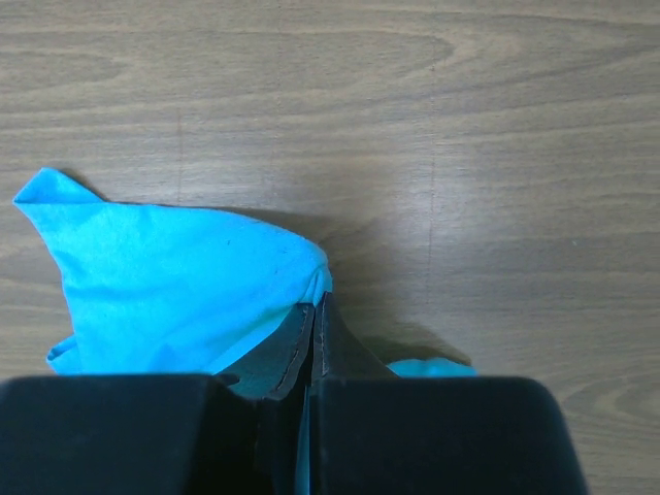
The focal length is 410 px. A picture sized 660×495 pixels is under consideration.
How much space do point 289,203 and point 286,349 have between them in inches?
4.25

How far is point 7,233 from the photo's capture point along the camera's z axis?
0.20 meters

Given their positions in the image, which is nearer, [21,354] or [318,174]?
[318,174]

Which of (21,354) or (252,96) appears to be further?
(21,354)

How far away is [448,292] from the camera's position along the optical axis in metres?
0.19

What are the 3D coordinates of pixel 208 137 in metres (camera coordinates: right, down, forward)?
(-0.058, -0.053, 0.190)

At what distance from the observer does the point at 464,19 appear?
0.18 m

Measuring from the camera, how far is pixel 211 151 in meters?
0.19

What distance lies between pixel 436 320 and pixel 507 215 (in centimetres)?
5.8

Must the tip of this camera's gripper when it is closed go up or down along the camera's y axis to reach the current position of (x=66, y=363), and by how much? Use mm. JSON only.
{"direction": "down", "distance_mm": 37}

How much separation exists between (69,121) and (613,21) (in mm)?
250

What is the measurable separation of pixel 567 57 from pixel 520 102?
27 millimetres

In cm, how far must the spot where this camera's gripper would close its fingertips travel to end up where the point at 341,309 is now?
4.7

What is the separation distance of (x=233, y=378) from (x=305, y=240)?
111 millimetres

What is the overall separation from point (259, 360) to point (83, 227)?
0.15 meters

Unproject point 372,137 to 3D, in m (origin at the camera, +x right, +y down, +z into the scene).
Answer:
(0.018, -0.051, 0.184)

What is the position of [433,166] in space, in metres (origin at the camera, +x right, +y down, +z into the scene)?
(0.046, -0.038, 0.184)

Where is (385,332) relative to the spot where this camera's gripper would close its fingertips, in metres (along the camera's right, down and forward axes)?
(0.030, 0.020, 0.044)

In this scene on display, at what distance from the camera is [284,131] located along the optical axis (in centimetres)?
18.7

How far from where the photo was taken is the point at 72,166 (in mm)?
197

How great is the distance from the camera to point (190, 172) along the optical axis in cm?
19.3

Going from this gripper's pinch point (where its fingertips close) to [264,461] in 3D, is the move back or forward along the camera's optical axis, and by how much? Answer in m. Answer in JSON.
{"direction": "back", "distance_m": 0.093}

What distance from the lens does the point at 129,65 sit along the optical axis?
18.9 cm

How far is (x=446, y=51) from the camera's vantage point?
178 mm
